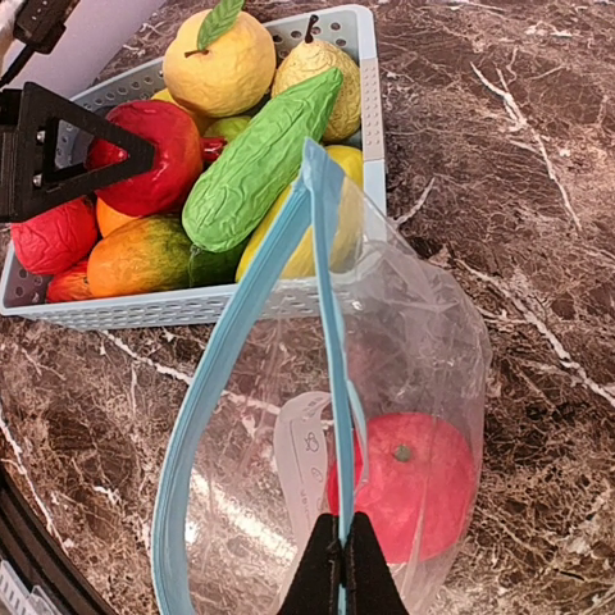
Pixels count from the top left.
To aim the arm at the yellow round fruit located at <221, 82>, jog it 0.075 meters to the left and 0.109 meters up.
Measured at the fingertips, my distance to the wrinkled red toy fruit located at <158, 191> is 0.207 meters.
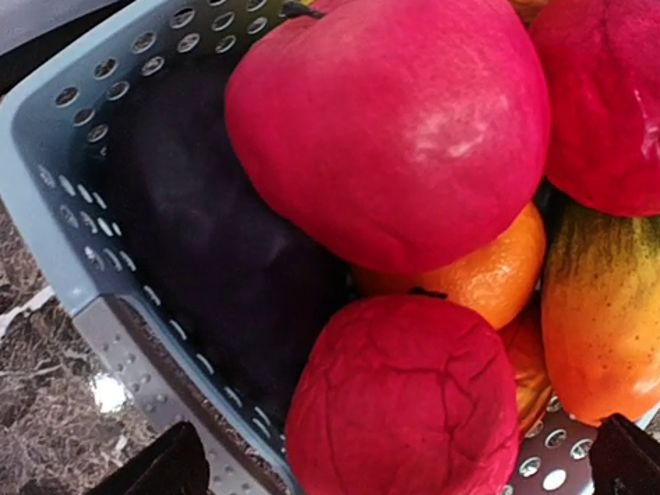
To aim the arm at the food located at <399, 430>, jog it 0.000 meters to the left and 0.001 meters up.
Measured at the fingertips, my distance to the basket located at <46, 148> is 0.132 meters.
